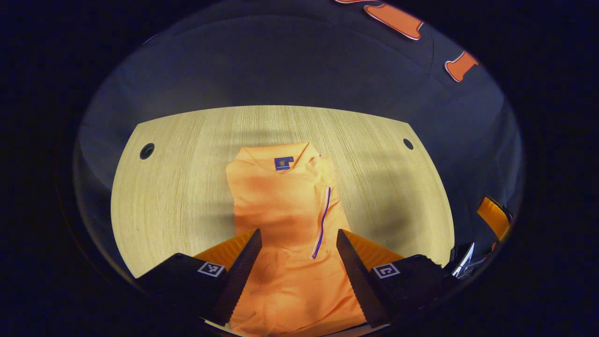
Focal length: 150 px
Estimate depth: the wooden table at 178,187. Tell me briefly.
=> It's roughly 23.9 centimeters from the lens.
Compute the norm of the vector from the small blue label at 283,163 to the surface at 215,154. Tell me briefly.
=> 15.7 centimeters
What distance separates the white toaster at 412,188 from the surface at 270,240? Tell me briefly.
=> I'd need a view that shows the white toaster, and this one doesn't.
